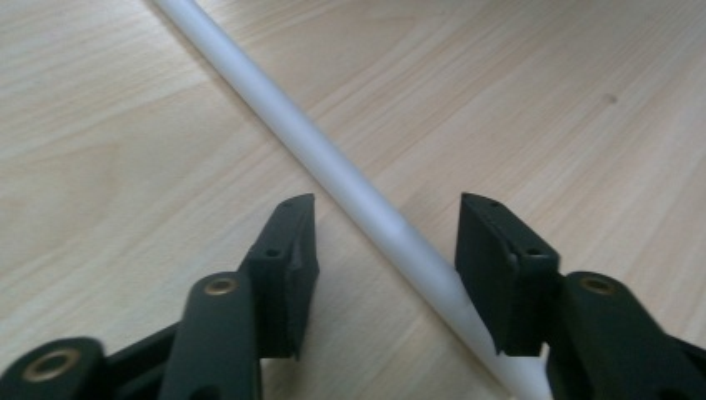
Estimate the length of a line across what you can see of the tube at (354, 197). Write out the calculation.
True size: about 1.2 cm
Endpoints: (343, 209), (369, 183)
Apparent size = sqrt((369 - 343)^2 + (209 - 183)^2) = 37 px
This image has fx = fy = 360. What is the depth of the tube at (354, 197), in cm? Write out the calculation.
Distance from the camera = focal length * true size / apparent size = 360 * 1.2 / 37 = 11.7 cm
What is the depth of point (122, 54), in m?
0.137
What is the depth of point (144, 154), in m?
0.120
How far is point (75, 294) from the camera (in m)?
0.099
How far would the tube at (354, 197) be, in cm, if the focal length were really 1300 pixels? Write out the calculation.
Distance from the camera = focal length * true size / apparent size = 1300 * 1.2 / 37 = 42.2 cm
